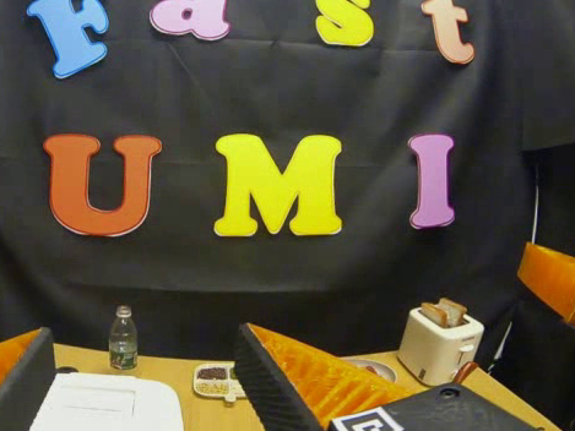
Could you estimate how far pixel (50, 254) is from the camera? Give it in cm. No need to be exact. Format: JSON
=> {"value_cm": 90}
dist pixel (50, 254) to pixel (233, 164)? Give it in cm. No need to be exact. Format: JSON
=> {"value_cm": 56}
Find the depth of pixel (7, 159). Give it in cm. No need to be exact. Format: JSON
=> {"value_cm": 84}
